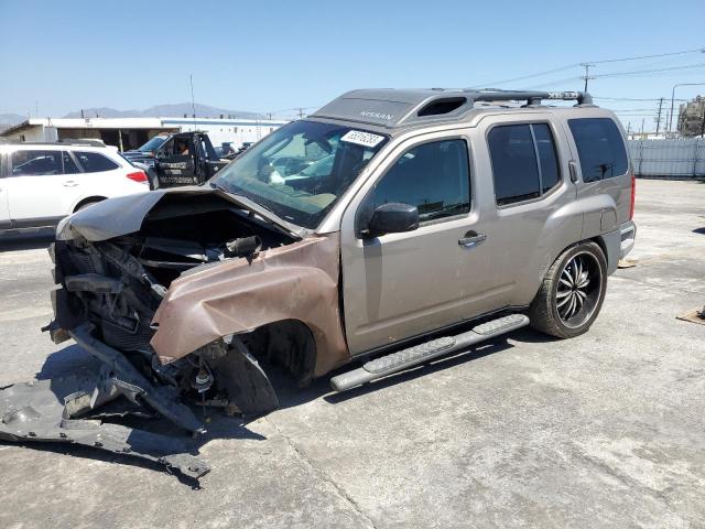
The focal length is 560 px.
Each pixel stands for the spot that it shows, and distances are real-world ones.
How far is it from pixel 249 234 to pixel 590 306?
3.29 m

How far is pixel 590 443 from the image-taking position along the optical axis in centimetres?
345

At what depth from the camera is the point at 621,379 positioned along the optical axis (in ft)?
14.2

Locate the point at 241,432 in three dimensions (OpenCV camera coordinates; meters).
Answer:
(-0.70, 1.06, 3.54)

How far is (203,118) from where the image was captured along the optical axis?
193ft

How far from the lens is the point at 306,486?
3.01 metres

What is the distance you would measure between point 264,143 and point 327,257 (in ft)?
5.69

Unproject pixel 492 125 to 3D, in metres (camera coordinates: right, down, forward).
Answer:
(1.08, -1.07, 4.32)

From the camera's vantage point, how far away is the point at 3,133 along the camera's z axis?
56.7 metres

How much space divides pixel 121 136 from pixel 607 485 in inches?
1931

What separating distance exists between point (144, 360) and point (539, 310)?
322 cm

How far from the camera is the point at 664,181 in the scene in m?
25.7

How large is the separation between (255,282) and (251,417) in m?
1.04

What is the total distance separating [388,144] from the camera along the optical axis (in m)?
3.80

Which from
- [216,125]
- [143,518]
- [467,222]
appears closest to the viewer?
[143,518]

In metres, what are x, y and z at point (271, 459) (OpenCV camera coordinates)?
(-0.47, 1.13, 3.26)

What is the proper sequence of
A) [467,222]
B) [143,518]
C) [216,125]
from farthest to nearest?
[216,125] → [467,222] → [143,518]

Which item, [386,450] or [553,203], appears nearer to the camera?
[386,450]

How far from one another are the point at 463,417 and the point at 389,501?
1.03 m

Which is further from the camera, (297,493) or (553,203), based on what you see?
(553,203)

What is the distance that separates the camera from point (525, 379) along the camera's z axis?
14.1 ft

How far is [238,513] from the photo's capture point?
2803 millimetres

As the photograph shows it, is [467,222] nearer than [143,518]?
No
